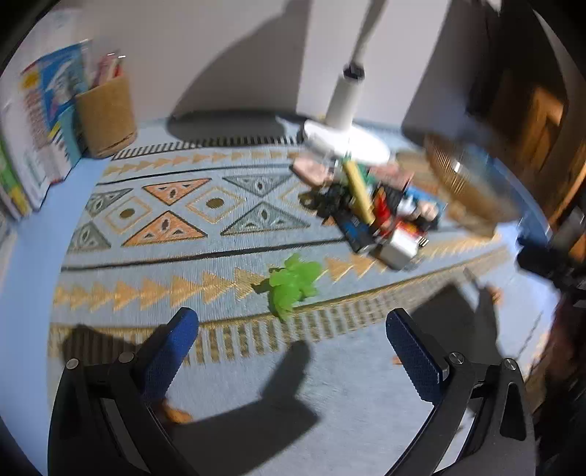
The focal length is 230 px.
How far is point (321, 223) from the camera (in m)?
0.229
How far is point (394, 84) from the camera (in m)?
0.355
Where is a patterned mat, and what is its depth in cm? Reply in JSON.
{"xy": [153, 220], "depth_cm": 19.3}
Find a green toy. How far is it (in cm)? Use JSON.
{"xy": [293, 284], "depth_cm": 16.6}
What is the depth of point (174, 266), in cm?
16.8
